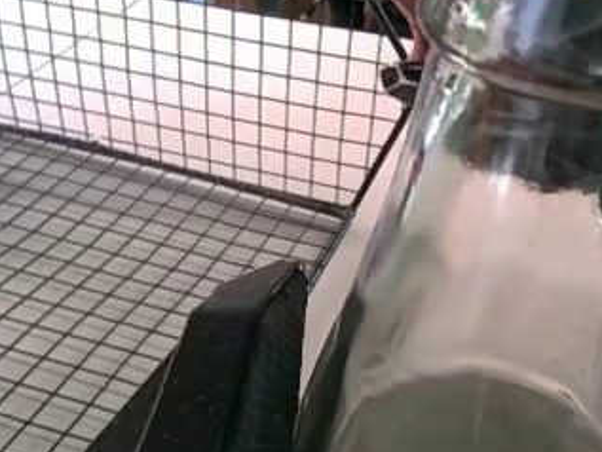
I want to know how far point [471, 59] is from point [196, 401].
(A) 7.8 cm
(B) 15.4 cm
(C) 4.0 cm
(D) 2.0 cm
(C)
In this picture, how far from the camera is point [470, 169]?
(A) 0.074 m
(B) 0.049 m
(A)
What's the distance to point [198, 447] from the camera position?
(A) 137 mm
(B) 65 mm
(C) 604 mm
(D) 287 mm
(B)
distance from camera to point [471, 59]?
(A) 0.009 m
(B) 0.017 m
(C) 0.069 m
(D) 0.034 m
(C)
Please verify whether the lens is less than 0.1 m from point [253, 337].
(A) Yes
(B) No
(A)
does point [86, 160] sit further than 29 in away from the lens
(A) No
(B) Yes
(A)
